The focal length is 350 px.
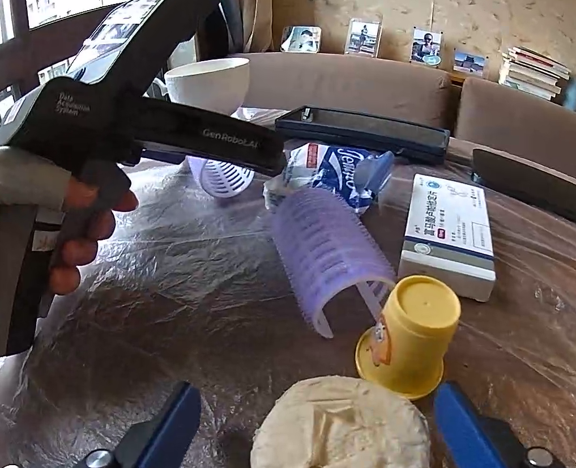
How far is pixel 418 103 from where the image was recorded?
1148 millimetres

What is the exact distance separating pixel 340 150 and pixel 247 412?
0.17 meters

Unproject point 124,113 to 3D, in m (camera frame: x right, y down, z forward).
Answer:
(-0.069, -0.054, 0.131)

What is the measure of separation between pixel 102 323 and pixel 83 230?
1.89 inches

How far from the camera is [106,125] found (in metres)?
0.13

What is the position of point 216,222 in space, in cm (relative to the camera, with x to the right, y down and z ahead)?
(-4.5, -0.8, 21.7)

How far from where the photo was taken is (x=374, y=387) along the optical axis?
0.10m

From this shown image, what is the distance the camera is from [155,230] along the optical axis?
8.46 inches

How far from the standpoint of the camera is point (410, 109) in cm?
116.8

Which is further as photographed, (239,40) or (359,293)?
(239,40)

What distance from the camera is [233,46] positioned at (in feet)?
4.44

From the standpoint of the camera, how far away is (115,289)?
17.5 centimetres

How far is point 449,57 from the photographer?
3.968 feet

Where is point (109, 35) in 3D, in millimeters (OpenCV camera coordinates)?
(-93, -107, 143)

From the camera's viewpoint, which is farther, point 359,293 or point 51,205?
point 359,293

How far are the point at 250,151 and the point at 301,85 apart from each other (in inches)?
48.64

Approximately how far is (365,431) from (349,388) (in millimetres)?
16

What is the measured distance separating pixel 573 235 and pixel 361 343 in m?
0.20

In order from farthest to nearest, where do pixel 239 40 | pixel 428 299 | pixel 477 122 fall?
pixel 239 40 → pixel 477 122 → pixel 428 299

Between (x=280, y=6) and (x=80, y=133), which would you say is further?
(x=280, y=6)

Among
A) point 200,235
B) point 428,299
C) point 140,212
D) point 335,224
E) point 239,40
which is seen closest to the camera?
point 428,299

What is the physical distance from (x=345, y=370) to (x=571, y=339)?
123 millimetres

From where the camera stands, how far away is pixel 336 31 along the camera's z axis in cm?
134.7
